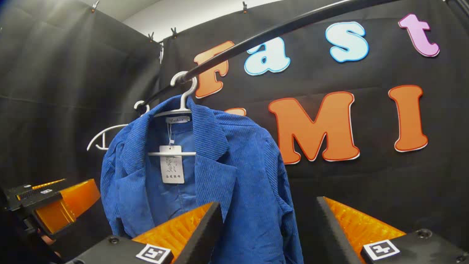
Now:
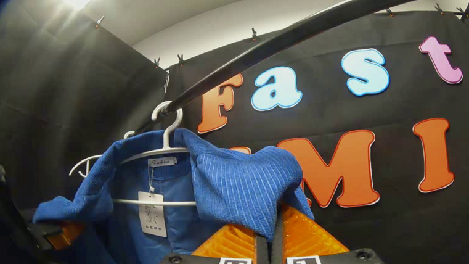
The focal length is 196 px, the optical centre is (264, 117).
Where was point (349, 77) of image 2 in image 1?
[332, 46]
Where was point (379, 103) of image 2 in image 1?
[359, 69]
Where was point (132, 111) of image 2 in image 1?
[132, 84]
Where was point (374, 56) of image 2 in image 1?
[355, 28]
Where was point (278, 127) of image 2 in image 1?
[269, 89]
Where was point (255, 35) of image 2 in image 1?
[246, 8]
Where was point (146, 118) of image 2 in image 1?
[146, 89]
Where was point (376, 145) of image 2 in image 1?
[355, 105]
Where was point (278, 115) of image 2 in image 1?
[269, 79]
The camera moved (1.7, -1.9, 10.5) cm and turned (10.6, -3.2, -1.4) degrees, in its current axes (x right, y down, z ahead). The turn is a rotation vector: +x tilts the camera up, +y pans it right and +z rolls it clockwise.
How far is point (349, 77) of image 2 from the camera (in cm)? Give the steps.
In image 1: (332, 46)
Lens distortion: too large to triangulate
Estimated depth ≈ 73.0 cm
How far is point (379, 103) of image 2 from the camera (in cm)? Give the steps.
In image 1: (359, 69)
Lens distortion: too large to triangulate
Estimated depth ≈ 64.9 cm
